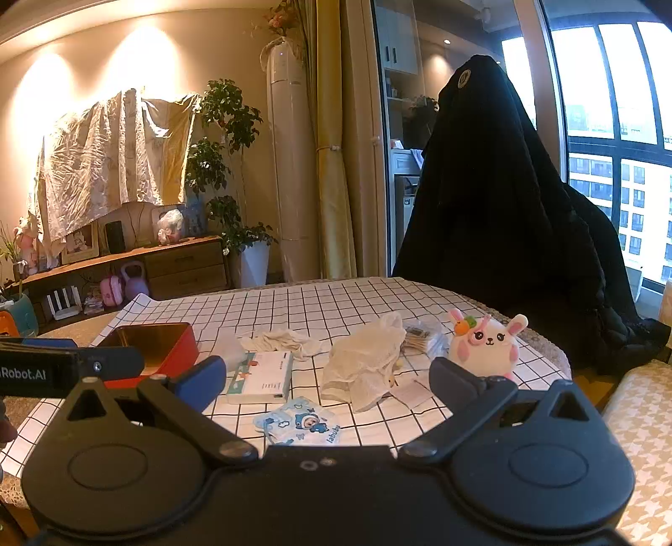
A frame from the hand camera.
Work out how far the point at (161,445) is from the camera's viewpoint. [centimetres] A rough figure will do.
5 centimetres

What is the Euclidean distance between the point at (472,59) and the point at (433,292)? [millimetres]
757 millimetres

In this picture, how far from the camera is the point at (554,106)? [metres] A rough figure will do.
0.72 metres

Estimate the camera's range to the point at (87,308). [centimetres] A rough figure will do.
161 centimetres

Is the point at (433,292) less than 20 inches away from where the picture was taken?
no

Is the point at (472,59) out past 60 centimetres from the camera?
yes

